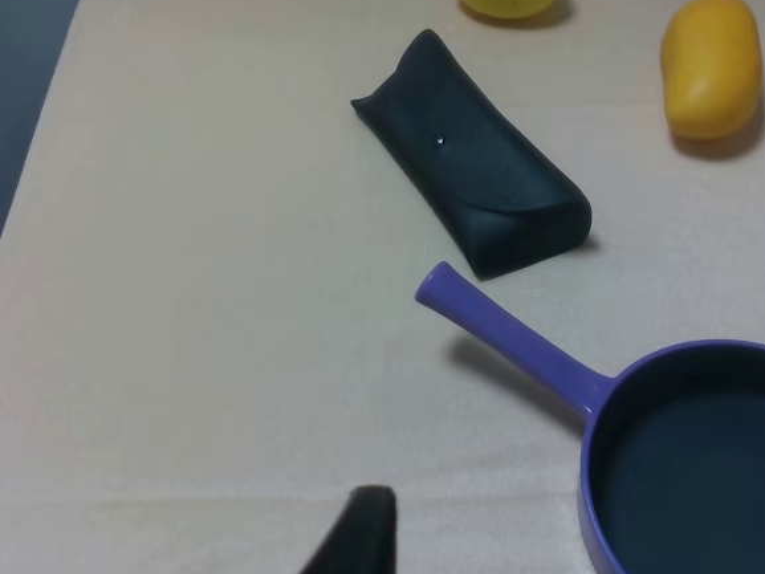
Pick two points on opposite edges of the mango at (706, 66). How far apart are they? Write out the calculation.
Physical size ≈ 5.9 cm
Endpoints: (662, 66), (761, 66)
Size in the image = 761 − 662 = 99 px
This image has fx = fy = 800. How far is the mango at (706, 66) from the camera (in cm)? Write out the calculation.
Depth = focal length × physical size ÷ size in the image = 800 × 5.9 ÷ 99 = 47.7 cm
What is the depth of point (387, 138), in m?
0.496
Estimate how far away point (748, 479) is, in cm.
37.0
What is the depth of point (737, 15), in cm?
50.3
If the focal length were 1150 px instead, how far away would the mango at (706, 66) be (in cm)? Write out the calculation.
Depth = focal length × physical size ÷ size in the image = 1150 × 5.9 ÷ 99 = 68.5 cm
